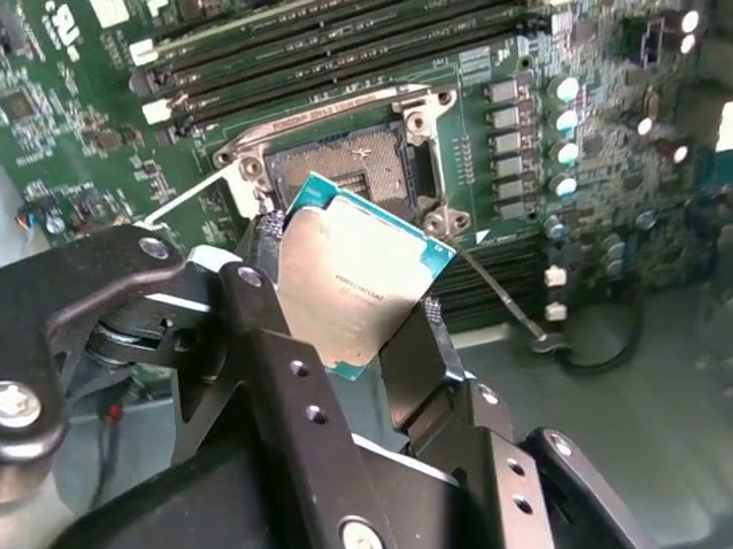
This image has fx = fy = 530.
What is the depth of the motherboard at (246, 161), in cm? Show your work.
Actual size ≈ 29.9 cm
Edges: (0, 161), (693, 161)
Apparent size = 693 − 0 = 693 px
Depth = focal length × actual size ÷ apparent size = 530 × 29.9 ÷ 693 = 22.9 cm
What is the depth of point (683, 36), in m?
0.19
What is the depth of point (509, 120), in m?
0.21
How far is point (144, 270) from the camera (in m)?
0.10
